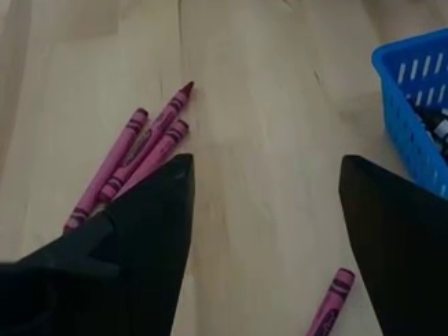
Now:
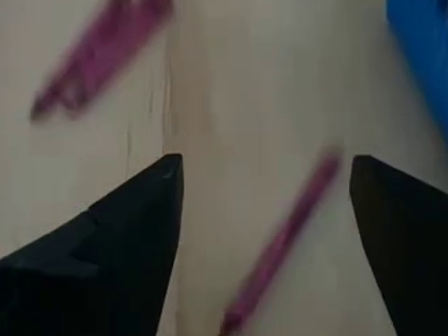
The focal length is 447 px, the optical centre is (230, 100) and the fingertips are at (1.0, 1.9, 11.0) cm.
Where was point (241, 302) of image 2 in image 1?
out of view
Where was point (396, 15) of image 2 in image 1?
[391, 127]
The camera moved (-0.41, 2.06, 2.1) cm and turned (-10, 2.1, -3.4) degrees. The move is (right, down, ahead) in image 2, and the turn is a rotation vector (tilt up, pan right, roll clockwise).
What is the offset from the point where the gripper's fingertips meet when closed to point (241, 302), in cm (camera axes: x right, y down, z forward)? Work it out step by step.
Match in image 1: out of view, so can't triangulate
Estimated depth ~ 17.8 cm
Right of the camera = (x - centre x) * depth / focal length = (241 - 230) * 17.8 / 447 = 0.4 cm
Down from the camera = (y - centre y) * depth / focal length = (302 - 100) * 17.8 / 447 = 8.0 cm
Offset = (right, down, depth) - fingertips = (0.4, 8.0, 17.8) - (1.0, 1.9, 11.0) = (-0.6, 6.1, 6.8) cm
Would the fingertips close on that exact spot? no
